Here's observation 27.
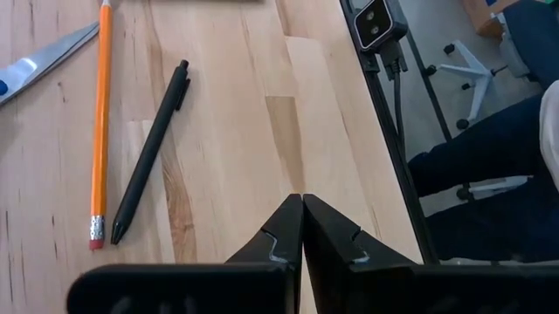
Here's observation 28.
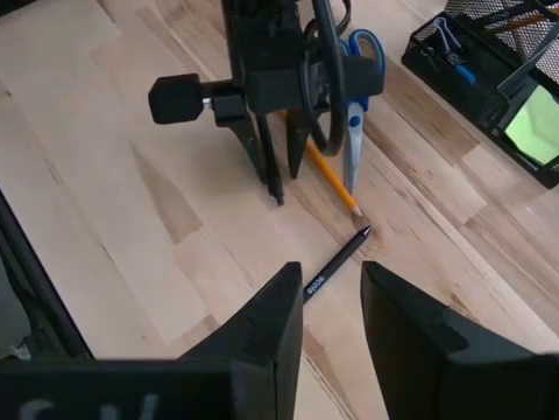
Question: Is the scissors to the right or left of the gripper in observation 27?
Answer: Left

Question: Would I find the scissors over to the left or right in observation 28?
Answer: Right

